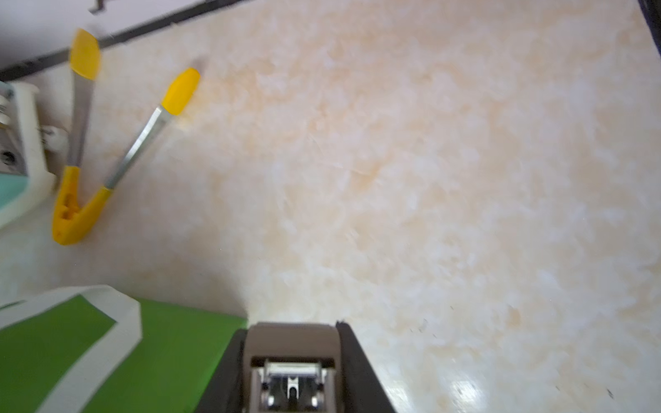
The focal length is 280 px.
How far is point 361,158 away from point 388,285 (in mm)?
144

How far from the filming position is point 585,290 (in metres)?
0.332

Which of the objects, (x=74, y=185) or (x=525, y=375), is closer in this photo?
(x=525, y=375)

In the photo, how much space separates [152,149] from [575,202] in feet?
1.731

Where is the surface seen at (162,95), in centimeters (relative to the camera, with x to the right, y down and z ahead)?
(-25.2, -15.5, 37.9)

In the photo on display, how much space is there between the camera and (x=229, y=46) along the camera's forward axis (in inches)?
14.82

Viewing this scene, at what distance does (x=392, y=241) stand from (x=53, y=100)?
562 millimetres

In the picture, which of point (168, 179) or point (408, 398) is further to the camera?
point (168, 179)

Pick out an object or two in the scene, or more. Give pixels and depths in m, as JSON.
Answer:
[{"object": "beige stapler", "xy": [290, 344], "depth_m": 0.079}]

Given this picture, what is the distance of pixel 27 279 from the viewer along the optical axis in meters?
0.377

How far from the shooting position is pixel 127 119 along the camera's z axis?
1.253 feet

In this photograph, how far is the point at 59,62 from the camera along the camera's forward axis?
40.2cm

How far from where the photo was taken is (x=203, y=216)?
1.196 feet

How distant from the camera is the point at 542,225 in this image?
1.109ft

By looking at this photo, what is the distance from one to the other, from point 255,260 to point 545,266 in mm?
324

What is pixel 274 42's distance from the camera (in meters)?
0.372

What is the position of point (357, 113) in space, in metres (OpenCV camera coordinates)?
(0.033, -0.113, 0.358)

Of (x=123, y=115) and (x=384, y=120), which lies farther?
(x=123, y=115)
